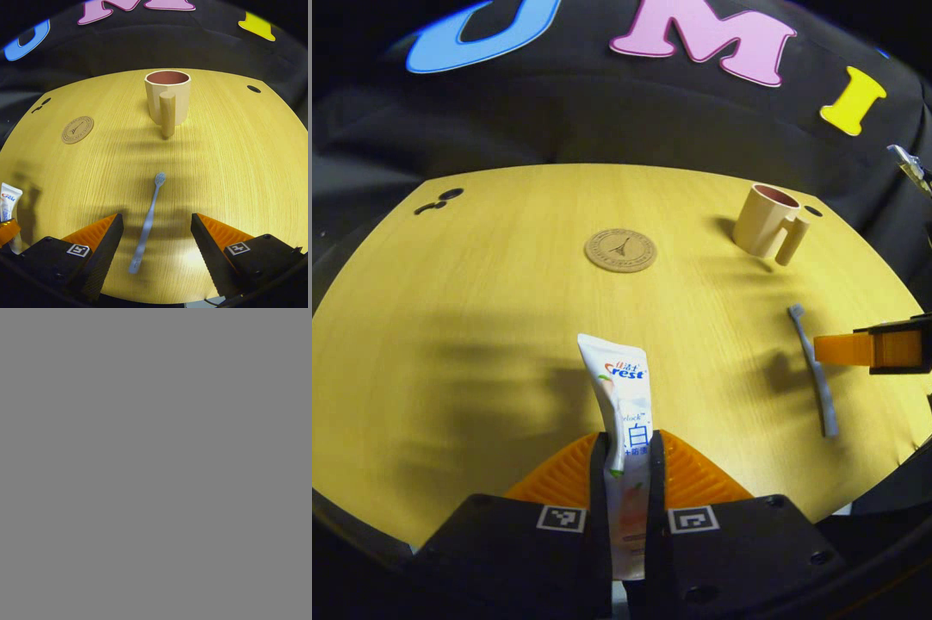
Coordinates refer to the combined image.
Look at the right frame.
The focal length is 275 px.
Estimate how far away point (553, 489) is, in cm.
7.7
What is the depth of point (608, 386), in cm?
12.5
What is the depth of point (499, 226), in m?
0.35
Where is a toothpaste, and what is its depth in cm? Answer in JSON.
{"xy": [624, 405], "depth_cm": 12.6}
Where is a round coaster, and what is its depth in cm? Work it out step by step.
Position in the image: (620, 250)
Edges: (584, 250), (655, 250)
Span in pixels = 655 - 584 = 71 px
Physical span ≈ 9.1 cm
Depth = focal length × physical span / span in pixels = 275 × 9.1 / 71 = 35.2 cm
